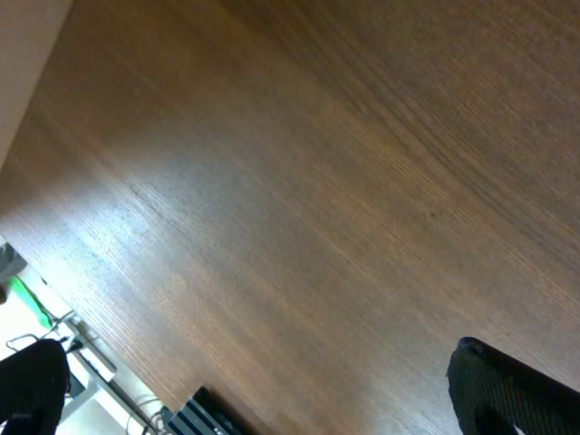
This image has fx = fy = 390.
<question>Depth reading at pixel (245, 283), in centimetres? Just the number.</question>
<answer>38.6</answer>
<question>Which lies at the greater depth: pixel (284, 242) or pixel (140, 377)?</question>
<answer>pixel (140, 377)</answer>
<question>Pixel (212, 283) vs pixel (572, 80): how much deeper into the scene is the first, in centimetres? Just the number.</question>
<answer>11.6</answer>
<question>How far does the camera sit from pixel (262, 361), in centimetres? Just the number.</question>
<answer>39.7</answer>
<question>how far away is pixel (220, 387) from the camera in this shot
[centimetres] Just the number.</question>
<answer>41.9</answer>
